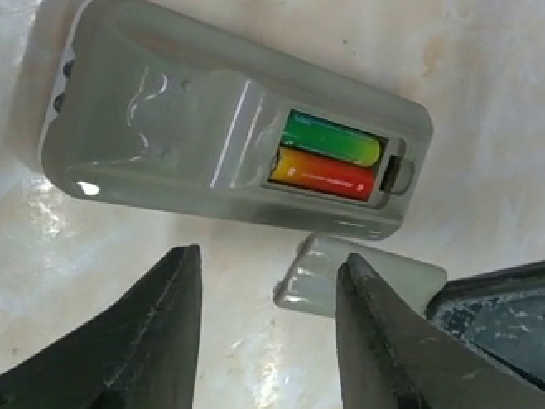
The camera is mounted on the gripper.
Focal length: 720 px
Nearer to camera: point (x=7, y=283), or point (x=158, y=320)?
Point (x=158, y=320)
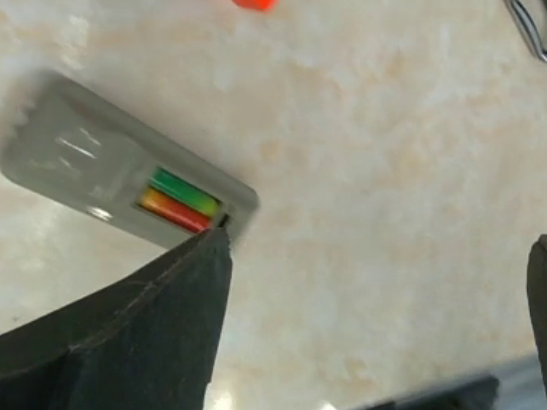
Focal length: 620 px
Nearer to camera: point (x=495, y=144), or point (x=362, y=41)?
Point (x=362, y=41)
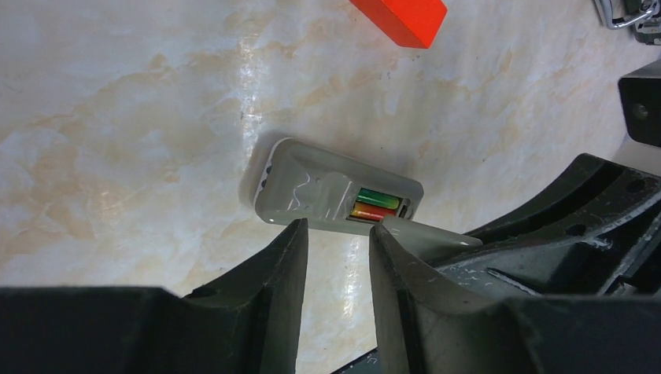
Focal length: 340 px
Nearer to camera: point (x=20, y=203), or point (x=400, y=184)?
Point (x=20, y=203)
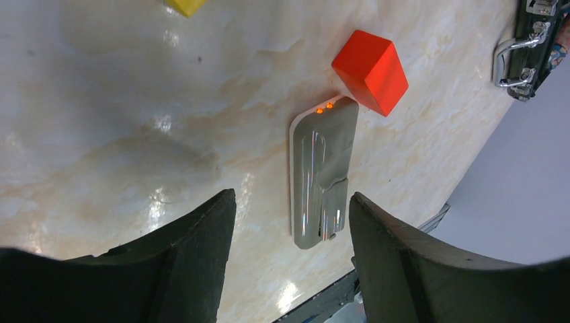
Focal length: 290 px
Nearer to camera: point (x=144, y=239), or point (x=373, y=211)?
Point (x=144, y=239)
